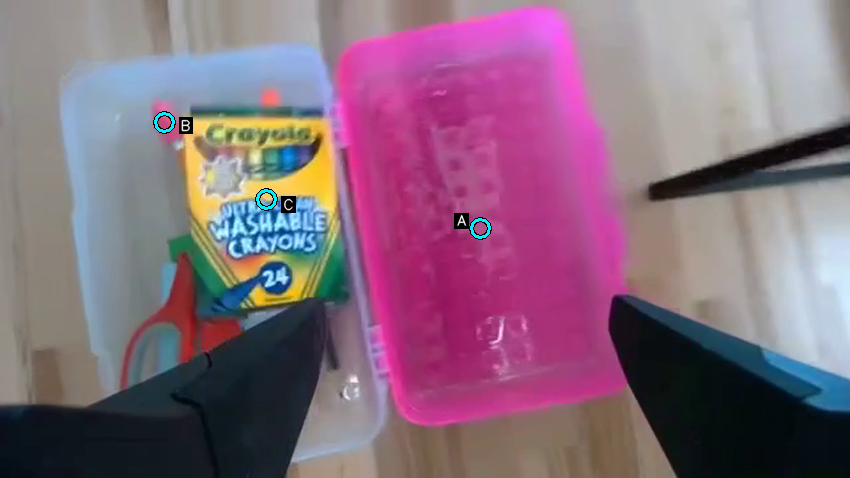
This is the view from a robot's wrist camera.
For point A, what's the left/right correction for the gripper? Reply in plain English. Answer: For the fingers to line up with point A, the hand should shift 20mm to the right.
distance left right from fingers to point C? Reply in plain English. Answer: In the left-right direction, point C is displaced from the claw by 91mm to the left.
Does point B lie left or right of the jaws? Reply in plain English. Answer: Aligning the TCP with point B requires a shift to the left.
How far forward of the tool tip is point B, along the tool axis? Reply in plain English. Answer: In the pointing direction, the distance still to close between the jaws and point B is 157mm.
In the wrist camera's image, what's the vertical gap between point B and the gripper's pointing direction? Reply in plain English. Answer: The gripper-frame vertical offset from the gripper line to point B comes out to 34mm up.
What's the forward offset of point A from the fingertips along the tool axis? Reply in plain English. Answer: Looking down the gripper's axis, the fingertips are behind point A by 160mm.
